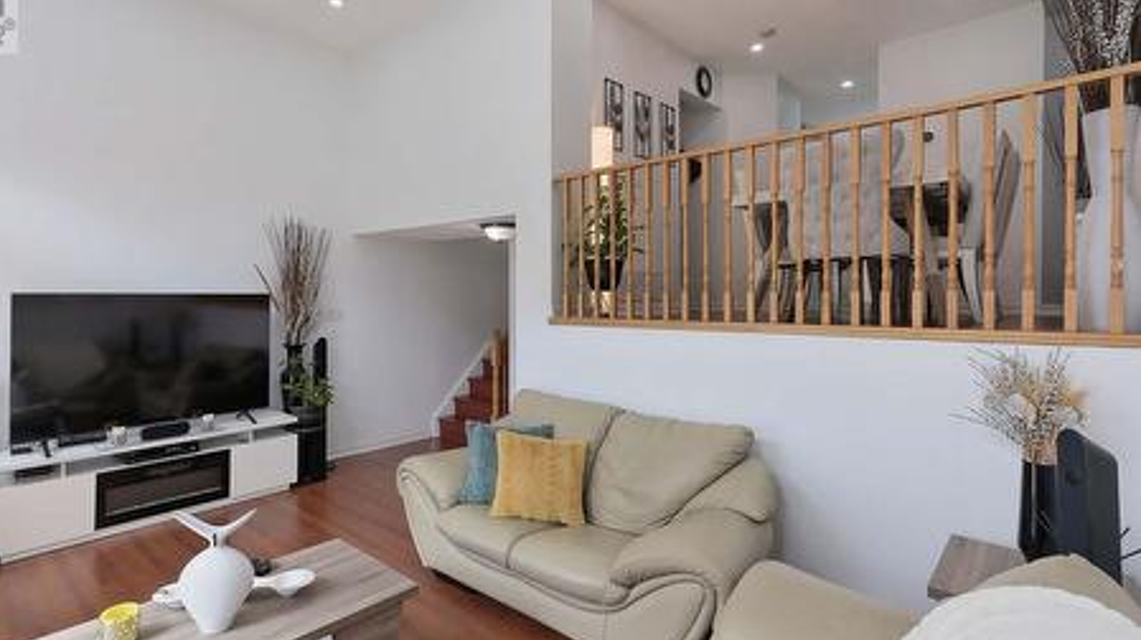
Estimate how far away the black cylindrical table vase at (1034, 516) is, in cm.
175.7
